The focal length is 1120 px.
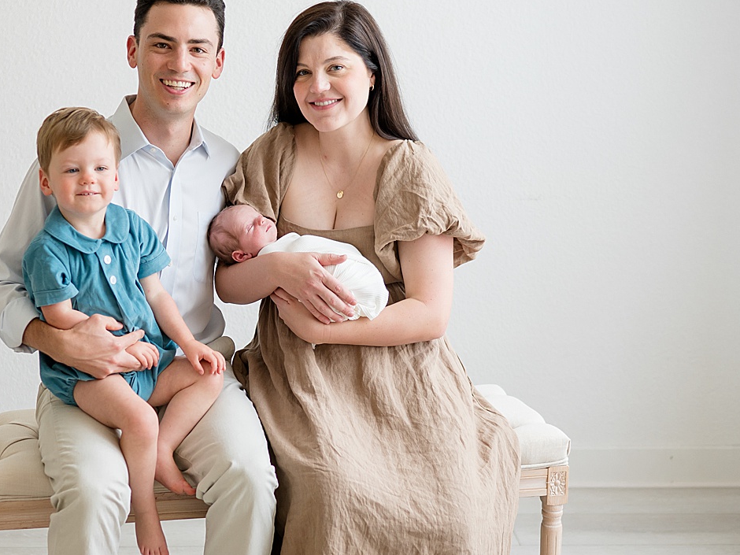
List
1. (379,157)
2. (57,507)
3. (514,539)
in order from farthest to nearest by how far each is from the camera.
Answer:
1. (514,539)
2. (379,157)
3. (57,507)

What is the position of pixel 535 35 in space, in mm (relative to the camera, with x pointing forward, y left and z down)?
(3027, -428, -631)

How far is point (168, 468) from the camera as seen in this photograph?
6.18 ft

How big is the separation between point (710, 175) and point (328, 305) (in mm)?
1568

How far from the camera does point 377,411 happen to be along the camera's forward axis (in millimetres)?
1990

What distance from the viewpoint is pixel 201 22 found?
6.71 ft

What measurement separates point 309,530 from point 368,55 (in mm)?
862

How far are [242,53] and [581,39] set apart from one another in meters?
0.89

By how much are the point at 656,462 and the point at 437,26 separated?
1350 millimetres

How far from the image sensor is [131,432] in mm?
1846

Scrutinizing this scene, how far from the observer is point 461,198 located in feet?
10.3

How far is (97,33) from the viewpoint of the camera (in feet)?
9.48

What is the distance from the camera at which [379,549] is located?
1822 mm

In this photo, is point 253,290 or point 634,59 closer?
point 253,290

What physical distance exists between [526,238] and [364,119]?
3.50 ft

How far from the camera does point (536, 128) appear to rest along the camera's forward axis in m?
3.07

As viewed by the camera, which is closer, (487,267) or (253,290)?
(253,290)

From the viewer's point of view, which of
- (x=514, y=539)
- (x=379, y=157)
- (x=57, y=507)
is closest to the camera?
(x=57, y=507)

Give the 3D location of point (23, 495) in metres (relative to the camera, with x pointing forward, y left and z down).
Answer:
(1.85, 0.59, 0.37)

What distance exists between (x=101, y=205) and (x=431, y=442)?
27.3 inches

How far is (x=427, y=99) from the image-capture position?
3.03m

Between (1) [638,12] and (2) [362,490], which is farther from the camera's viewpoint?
(1) [638,12]

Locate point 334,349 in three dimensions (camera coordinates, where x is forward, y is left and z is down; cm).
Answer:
(205, 6, 13)
